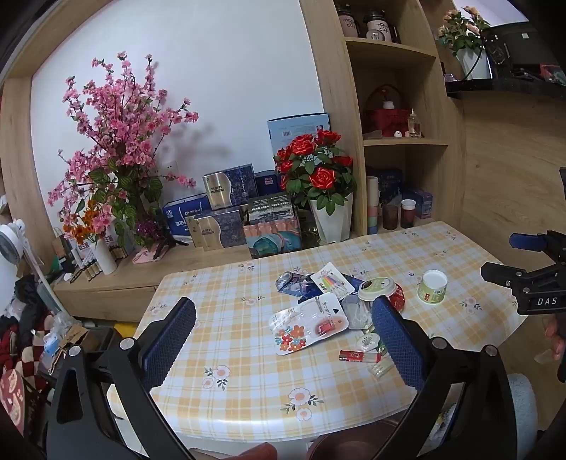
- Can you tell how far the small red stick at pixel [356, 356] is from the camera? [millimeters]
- 361 millimeters.
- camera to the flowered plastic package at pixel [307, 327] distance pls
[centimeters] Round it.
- 43 centimeters.
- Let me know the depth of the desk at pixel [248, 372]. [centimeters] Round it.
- 38 centimeters.
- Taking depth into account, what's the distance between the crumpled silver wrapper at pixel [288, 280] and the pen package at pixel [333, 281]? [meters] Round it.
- 0.13 meters.
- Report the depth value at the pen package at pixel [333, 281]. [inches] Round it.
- 21 inches.
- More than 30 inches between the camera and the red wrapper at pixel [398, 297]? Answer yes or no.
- No.
